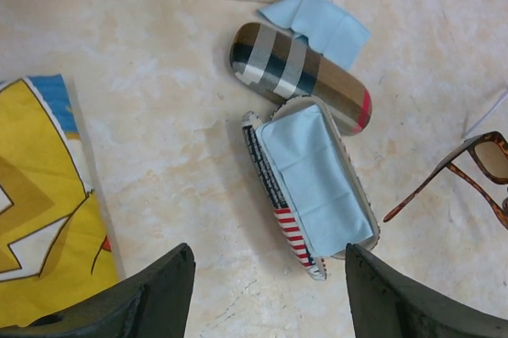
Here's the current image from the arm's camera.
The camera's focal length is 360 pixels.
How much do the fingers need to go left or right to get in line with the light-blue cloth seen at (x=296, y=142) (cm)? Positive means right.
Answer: 2.5
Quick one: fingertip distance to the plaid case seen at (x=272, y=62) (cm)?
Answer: 23.1
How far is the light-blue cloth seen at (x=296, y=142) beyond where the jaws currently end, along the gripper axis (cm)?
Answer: 18.5
